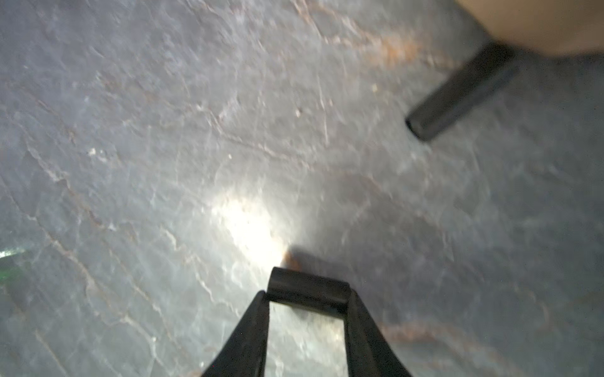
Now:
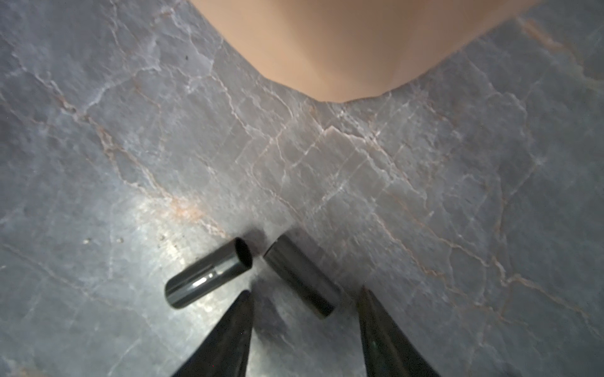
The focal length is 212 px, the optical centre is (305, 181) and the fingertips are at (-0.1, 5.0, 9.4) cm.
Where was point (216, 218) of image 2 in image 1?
[438, 46]
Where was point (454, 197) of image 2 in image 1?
out of view
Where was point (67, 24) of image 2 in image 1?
out of view
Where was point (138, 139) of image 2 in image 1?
out of view
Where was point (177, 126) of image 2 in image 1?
out of view
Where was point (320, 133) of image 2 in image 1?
out of view
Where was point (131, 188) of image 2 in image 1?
[334, 45]
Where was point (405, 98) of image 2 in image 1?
out of view
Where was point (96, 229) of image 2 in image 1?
[305, 98]
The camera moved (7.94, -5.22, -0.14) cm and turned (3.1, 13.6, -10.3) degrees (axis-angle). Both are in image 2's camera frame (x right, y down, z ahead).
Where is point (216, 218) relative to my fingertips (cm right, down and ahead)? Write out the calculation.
Same point in image 1: (438, 46)
Lens distortion: small
Without the rotation = (438, 46) rotated by (-3.1, -13.6, 10.3) degrees = (391, 94)
Parallax in x = 391 - 216 = 175 px
Pixels from centre = 391 - 305 = 86 px
Depth = (focal length * move right - pixels from centre * move ahead) / parallax = (212 * 7.94 - 86 * (-0.14)) / 175 = (1683.28 - (-12.04)) / 175 = 1695.32 / 175 = 9.7 cm
Right of the camera = (x - centre x) * depth / focal length = (216 - 305) * 9.7 / 212 = -4.1 cm
Down from the camera = (y - centre y) * depth / focal length = (218 - 181) * 9.7 / 212 = 1.7 cm
Offset = (right, down, depth) - fingertips = (-4.1, 1.7, 9.7) - (-0.1, 5.0, 9.4) = (-4.0, -3.3, 0.3) cm
If I closed now, would that point be between the fingertips? no
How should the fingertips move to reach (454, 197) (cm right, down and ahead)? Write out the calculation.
Same point in image 1: out of view, so can't triangulate
Depth: about 9.8 cm
Right of the camera = (x - centre x) * depth / focal length = (454 - 305) * 9.8 / 212 = 6.9 cm
Down from the camera = (y - centre y) * depth / focal length = (197 - 181) * 9.8 / 212 = 0.7 cm
Offset = (right, down, depth) - fingertips = (6.9, 0.7, 9.8) - (-0.1, 5.0, 9.4) = (7.0, -4.3, 0.4) cm
If I closed now, would that point be between the fingertips? no
